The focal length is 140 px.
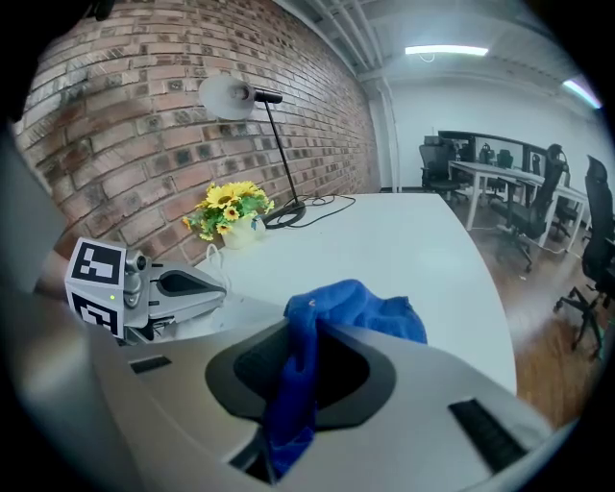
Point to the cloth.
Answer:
(305, 383)

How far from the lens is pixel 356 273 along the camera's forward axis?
203mm

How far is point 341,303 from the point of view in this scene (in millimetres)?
104

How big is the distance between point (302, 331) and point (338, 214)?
37.7 cm

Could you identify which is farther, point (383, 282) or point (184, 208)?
point (184, 208)

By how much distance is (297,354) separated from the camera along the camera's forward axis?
0.283ft

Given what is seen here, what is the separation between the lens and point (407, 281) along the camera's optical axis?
0.16 meters

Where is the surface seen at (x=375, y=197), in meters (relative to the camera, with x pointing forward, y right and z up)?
(0.497, 0.259, 0.176)

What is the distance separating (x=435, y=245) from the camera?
7.95 inches

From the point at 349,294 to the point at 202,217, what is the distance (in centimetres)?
40.0

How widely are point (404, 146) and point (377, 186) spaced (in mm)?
1090

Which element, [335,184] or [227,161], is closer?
[227,161]

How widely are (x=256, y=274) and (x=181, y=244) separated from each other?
0.26 m

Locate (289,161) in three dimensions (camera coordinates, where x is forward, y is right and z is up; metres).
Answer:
(0.627, -0.076, 0.390)

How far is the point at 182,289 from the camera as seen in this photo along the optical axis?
165 mm

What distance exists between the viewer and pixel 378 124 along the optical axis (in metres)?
2.37

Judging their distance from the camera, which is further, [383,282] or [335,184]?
[335,184]

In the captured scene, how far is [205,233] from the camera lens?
34.4 centimetres
